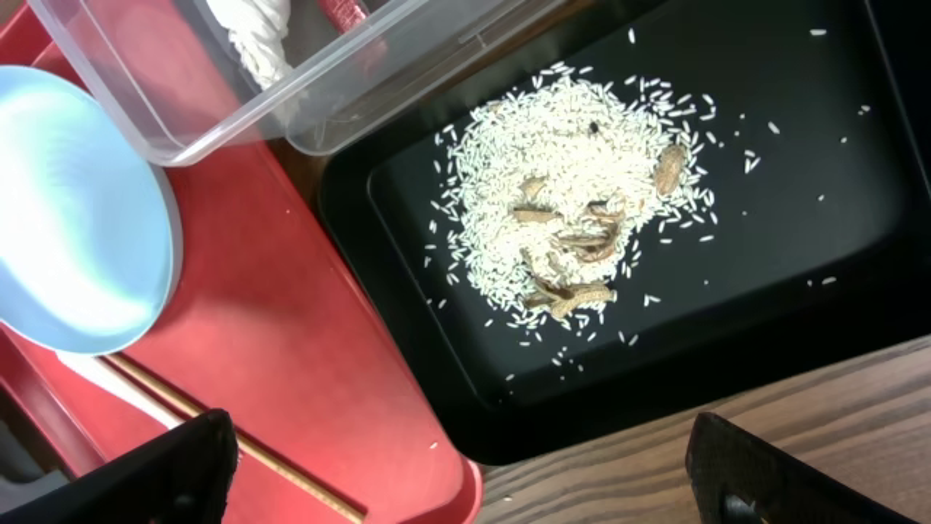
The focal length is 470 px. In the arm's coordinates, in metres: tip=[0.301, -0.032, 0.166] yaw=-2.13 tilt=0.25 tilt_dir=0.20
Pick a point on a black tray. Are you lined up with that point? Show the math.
Black tray: at (738, 332)
Where the gripper would land: (516, 250)
Error right in the picture: about 0.118 m
Error up in the picture: about -0.040 m
Picture right, in the arm's axes = (cos(yaw), sin(yaw)) = (cos(-2.13), sin(-2.13)) = (-0.531, -0.848)
Picture up, in the arm's axes = (-sin(yaw), cos(yaw)) = (0.848, -0.531)
Move = error right * picture right + error up * picture up = 0.118 * (-0.531, -0.848) + (-0.040) * (0.848, -0.531) = (-0.097, -0.079) m
New position = tip + move = (0.301, -0.032) + (-0.097, -0.079) = (0.204, -0.111) m
Distance to move = sqrt((-0.097)^2 + (-0.079)^2) = 0.125 m
Lined up (within 0.02 m)? 0.125 >= 0.02, so no
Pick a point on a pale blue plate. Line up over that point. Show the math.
Pale blue plate: at (89, 208)
Where the gripper would land: (516, 250)
Error right in the picture: about -0.277 m
Error up in the picture: about 0.014 m
Picture right, in the arm's axes = (cos(yaw), sin(yaw)) = (cos(-2.13), sin(-2.13)) = (-0.531, -0.848)
Picture up, in the arm's axes = (-sin(yaw), cos(yaw)) = (0.848, -0.531)
Move = error right * picture right + error up * picture up = -0.277 * (-0.531, -0.848) + 0.014 * (0.848, -0.531) = (0.159, 0.227) m
New position = tip + move = (0.301, -0.032) + (0.159, 0.227) = (0.460, 0.195) m
Distance to move = sqrt(0.159^2 + 0.227^2) = 0.277 m
Lined up before moving (within 0.02 m)? 0.277 >= 0.02, so no
